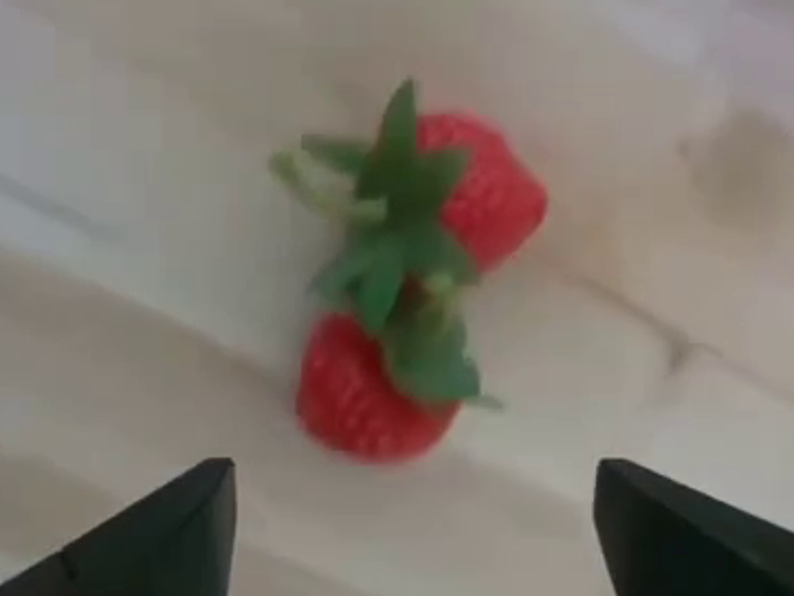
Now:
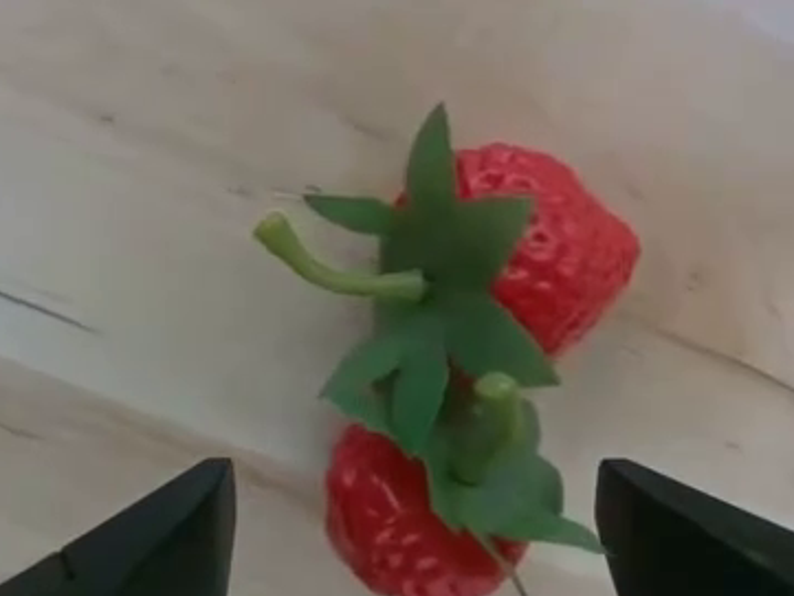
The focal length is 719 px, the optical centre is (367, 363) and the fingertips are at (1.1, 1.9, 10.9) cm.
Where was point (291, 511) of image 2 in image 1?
[260, 395]
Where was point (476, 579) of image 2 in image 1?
[415, 434]
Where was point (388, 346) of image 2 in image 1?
[360, 250]
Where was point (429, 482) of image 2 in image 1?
[384, 358]
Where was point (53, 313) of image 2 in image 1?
[78, 220]
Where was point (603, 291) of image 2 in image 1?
[521, 224]
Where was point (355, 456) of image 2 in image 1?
[327, 338]
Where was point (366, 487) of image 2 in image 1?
[333, 363]
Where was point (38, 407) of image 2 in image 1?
[55, 299]
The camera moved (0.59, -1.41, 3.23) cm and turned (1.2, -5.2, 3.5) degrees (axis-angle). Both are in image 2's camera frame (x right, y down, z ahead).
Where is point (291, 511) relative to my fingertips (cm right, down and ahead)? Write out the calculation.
Same point in image 1: (260, 395)
Lens distortion: small
Without the rotation = (260, 395) rotated by (-1.2, 5.2, -3.5) degrees = (328, 414)
Disparity in y = 414 - 511 = -97 px
Pixels from centre = 414 - 363 = 51 px
Depth = (focal length * move down - pixels from centre * move ahead) / disparity = (719 * (-1.41) - 51 * 3.23) / (-97) = (-1013.79 - 164.73) / (-97) = -1178.52 / (-97) = 12.1 cm
Right of the camera = (x - centre x) * depth / focal length = (291 - 367) * 12.1 / 719 = -1.3 cm
Down from the camera = (y - centre y) * depth / focal length = (511 - 363) * 12.1 / 719 = 2.5 cm
Offset = (right, down, depth) - fingertips = (-1.3, 2.5, 12.1) - (1.1, 1.9, 10.9) = (-2.4, 0.6, 1.2) cm
Is that point where the fingertips would close? maybe
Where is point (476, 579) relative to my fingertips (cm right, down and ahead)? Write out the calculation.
Same point in image 1: (415, 434)
Lens distortion: small
Without the rotation = (415, 434) rotated by (-1.2, 5.2, -3.5) degrees = (486, 445)
Disparity in y = 445 - 579 = -134 px
Pixels from centre = 445 - 363 = 82 px
Depth = (focal length * move down - pixels from centre * move ahead) / disparity = (719 * (-1.41) - 82 * 3.23) / (-134) = (-1013.79 - 264.86) / (-134) = -1278.65 / (-134) = 9.5 cm
Right of the camera = (x - centre x) * depth / focal length = (476 - 367) * 9.5 / 719 = 1.4 cm
Down from the camera = (y - centre y) * depth / focal length = (579 - 363) * 9.5 / 719 = 2.9 cm
Offset = (right, down, depth) - fingertips = (1.4, 2.9, 9.5) - (1.1, 1.9, 10.9) = (0.3, 1.0, -1.4) cm
Is that point where the fingertips would close? yes
